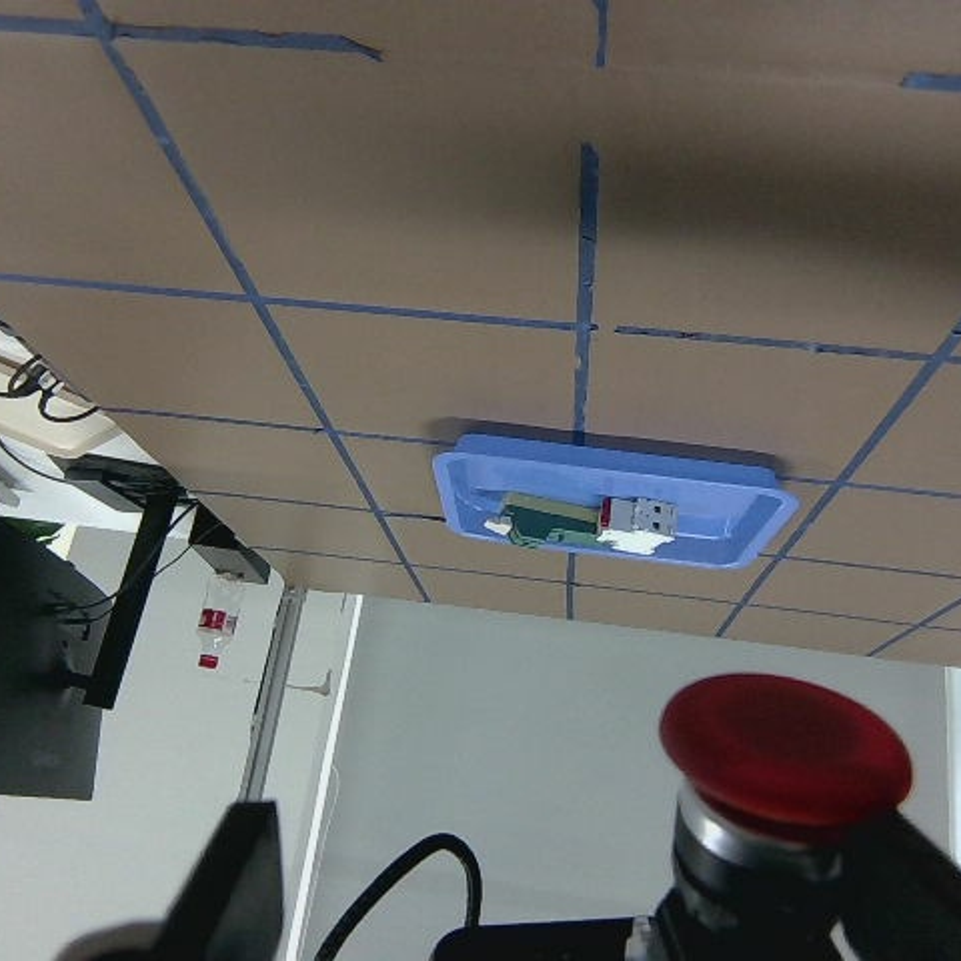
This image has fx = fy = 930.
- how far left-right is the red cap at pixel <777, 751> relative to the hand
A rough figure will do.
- 34 mm to the right
